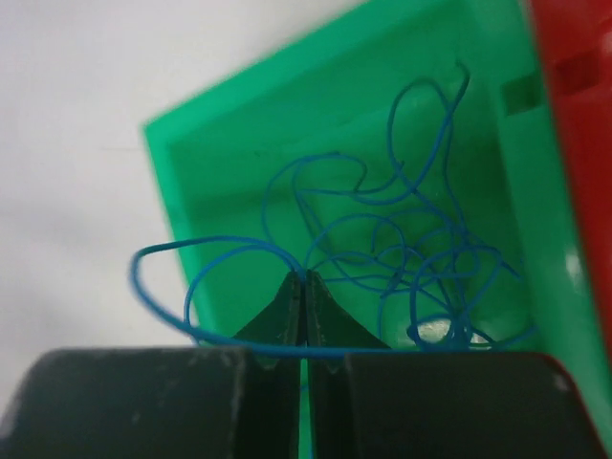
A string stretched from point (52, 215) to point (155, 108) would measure 17 centimeters.
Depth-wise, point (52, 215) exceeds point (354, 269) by 15 centimeters.
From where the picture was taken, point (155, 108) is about 25 centimeters away.
